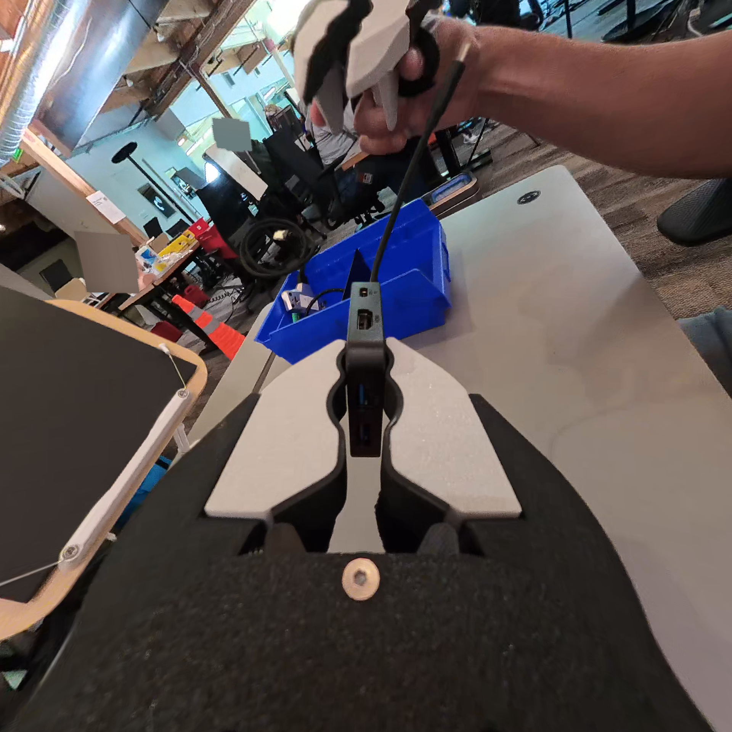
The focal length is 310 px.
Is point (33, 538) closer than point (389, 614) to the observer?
No

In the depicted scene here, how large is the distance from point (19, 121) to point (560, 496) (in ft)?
20.299

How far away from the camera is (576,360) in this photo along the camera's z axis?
29.0 centimetres

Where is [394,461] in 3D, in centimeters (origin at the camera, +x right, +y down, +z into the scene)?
(0.7, 2.3, 7.3)

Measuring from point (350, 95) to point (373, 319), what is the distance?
0.491 ft

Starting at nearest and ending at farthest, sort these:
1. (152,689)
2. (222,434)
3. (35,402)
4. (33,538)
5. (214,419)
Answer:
(152,689) → (222,434) → (33,538) → (35,402) → (214,419)

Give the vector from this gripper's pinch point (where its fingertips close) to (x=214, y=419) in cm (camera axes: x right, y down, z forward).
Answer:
(-30.1, 11.6, 46.9)

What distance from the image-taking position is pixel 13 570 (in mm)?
283

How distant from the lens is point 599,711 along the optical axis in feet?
0.122

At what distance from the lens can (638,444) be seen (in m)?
0.225

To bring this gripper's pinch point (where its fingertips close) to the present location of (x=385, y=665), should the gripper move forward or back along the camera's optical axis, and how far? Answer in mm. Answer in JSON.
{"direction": "back", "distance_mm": 102}

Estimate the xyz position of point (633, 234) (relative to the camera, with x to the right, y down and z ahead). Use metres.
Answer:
(1.055, -0.519, 1.213)

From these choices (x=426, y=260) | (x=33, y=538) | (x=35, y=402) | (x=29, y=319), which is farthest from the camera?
(x=426, y=260)

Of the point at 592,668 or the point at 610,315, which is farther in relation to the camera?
the point at 610,315

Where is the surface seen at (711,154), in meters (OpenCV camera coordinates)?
(0.289, -0.177, 0.257)

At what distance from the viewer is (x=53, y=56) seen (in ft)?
10.243

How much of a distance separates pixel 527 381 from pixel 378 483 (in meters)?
0.183

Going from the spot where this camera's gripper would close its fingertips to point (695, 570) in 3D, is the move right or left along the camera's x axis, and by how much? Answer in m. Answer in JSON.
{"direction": "right", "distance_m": 0.189}

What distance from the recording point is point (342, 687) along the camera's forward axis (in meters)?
0.039

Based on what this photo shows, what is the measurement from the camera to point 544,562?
0.055 metres

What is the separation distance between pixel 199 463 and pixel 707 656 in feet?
0.851

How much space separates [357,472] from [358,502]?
0.034 metres

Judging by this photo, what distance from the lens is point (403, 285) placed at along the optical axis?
0.372 metres

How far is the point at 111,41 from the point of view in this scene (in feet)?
10.988

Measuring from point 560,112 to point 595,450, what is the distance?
0.939 ft

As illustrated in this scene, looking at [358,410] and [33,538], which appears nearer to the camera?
[358,410]

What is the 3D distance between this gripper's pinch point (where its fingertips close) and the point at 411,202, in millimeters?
439
